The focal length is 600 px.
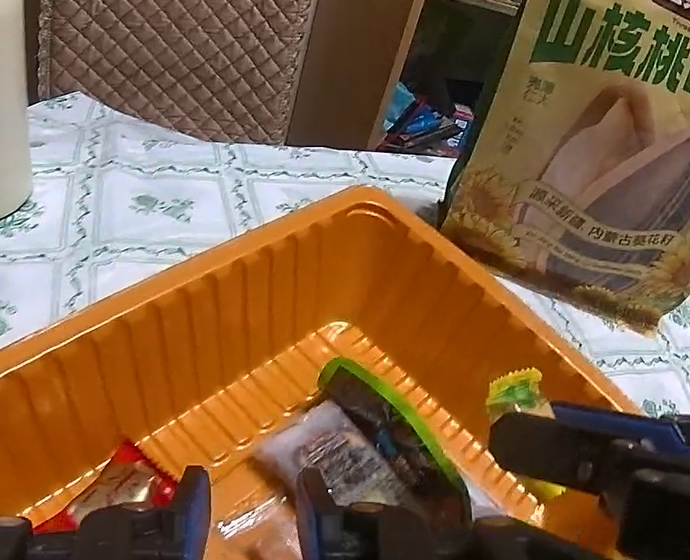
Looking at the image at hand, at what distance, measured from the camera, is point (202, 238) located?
1.124 ft

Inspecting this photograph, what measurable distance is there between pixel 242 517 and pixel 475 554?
15.9 centimetres

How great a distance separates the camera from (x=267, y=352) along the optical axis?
11.47 inches

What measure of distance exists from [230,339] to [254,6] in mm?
797

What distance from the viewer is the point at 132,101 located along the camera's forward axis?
93.8 cm

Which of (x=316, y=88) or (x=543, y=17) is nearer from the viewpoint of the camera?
(x=543, y=17)

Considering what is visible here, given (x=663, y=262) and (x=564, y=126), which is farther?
(x=663, y=262)

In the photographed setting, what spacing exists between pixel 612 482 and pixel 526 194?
240 mm

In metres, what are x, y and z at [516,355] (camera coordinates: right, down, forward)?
(0.083, 0.035, 0.277)

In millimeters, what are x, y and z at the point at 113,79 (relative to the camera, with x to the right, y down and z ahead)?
(-373, -342, 900)

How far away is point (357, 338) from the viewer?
32.0 centimetres

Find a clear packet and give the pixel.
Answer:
(333, 458)

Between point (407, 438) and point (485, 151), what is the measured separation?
6.97 inches

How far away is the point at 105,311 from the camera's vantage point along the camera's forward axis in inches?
8.24

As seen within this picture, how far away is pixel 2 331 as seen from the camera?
25.9 centimetres

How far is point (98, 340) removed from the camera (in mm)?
206

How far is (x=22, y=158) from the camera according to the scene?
31.3 cm

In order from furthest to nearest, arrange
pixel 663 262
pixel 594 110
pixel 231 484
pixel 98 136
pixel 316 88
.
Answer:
pixel 316 88, pixel 98 136, pixel 663 262, pixel 594 110, pixel 231 484
